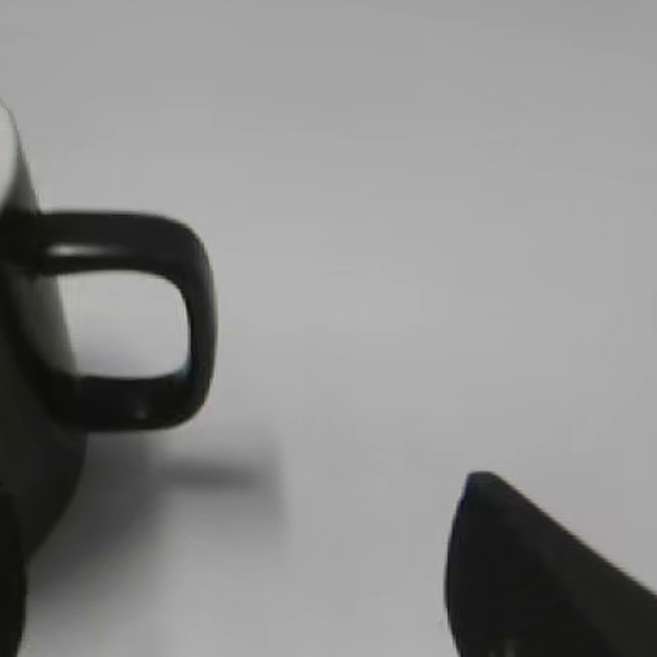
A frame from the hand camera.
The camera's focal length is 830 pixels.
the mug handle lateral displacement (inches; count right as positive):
-1
